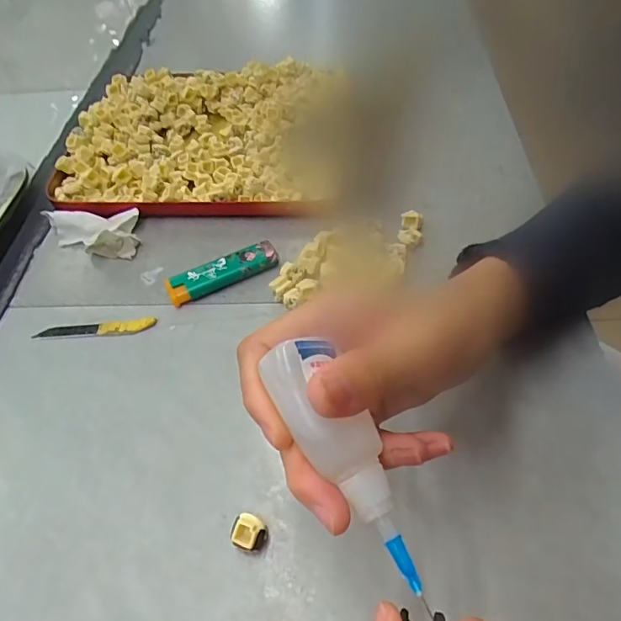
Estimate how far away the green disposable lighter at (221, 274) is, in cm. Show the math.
Edge pixels: (168, 295), (276, 252)
True size parallel to the image plane ≈ 8.3 cm
Size in pixels = sqrt((276 - 168)^2 + (295 - 252)^2) = 116 px
Focal length ≈ 480 px
Distance from the camera = focal length * true size / size in pixels = 480 * 8.3 / 116 = 34.3 cm
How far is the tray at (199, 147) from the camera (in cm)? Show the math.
Edge pixels: (46, 194), (319, 194)
True size parallel to the image plane ≈ 24.4 cm
Size in pixels = 319 - 46 = 273 px
Distance from the camera = focal length * true size / size in pixels = 480 * 24.4 / 273 = 42.9 cm
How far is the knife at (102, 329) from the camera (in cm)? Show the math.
Edge pixels: (32, 336), (155, 324)
True size parallel to the image plane ≈ 8.3 cm
Size in pixels = sqrt((155 - 32)^2 + (336 - 324)^2) = 124 px
Distance from the camera = focal length * true size / size in pixels = 480 * 8.3 / 124 = 32.1 cm
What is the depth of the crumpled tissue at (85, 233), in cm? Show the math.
Edge pixels: (43, 214), (138, 211)
True size parallel to the image plane ≈ 7.3 cm
Size in pixels = sqrt((138 - 43)^2 + (214 - 211)^2) = 95 px
Distance from the camera = focal length * true size / size in pixels = 480 * 7.3 / 95 = 36.9 cm
